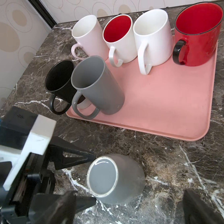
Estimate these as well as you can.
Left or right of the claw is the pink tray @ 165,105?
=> right
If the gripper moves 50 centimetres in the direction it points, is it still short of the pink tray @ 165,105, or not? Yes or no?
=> No
